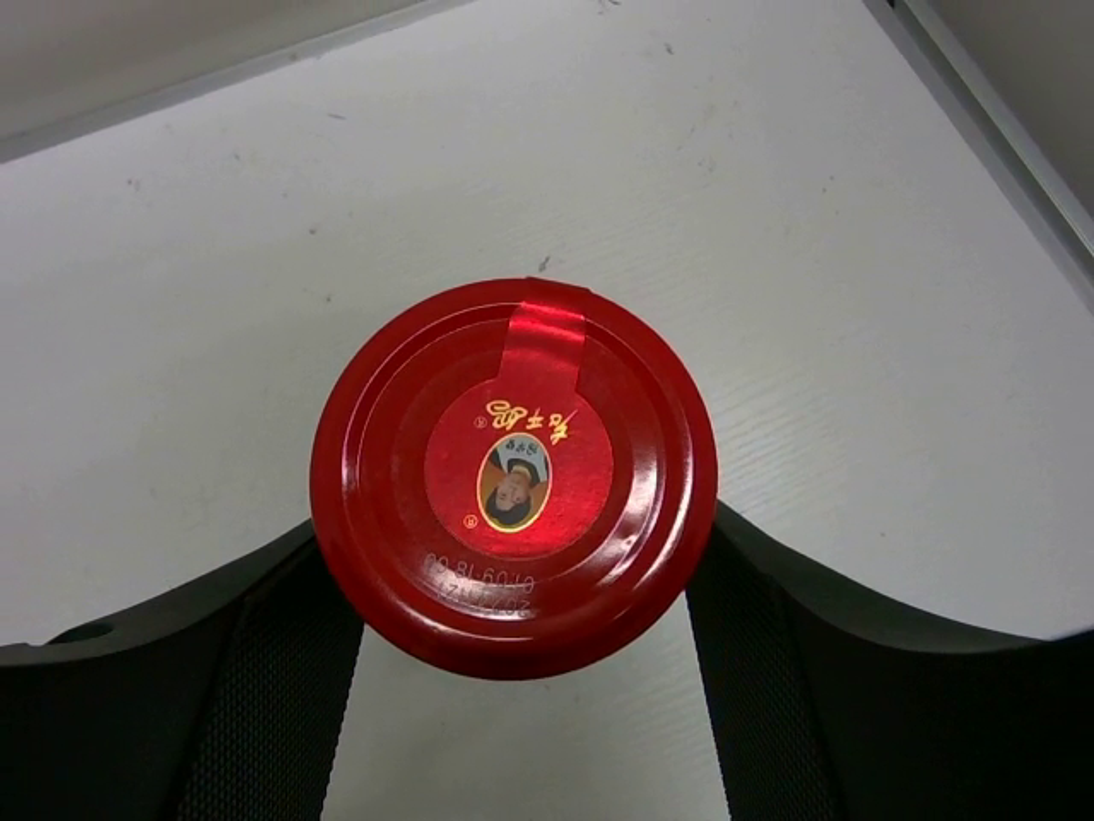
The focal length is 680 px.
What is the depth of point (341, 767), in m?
0.216
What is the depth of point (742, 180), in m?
0.279
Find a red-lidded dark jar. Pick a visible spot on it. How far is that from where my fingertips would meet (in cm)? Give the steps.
Where the fingertips would meet: pixel (527, 503), depth ≈ 14.9 cm
Red-lidded dark jar: pixel (515, 462), depth ≈ 10.7 cm
Ahead = object depth − fingertip depth = 10.7 − 14.9 = -4.2 cm
Right of the fingertips ≈ 0.0 cm
Down from the fingertips ≈ -1.2 cm
Distance = √(ahead² + right² + down²) = √((-4.2)² + 0.0² + (-1.2)²) = 4.4 cm
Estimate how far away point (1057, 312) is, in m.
0.261
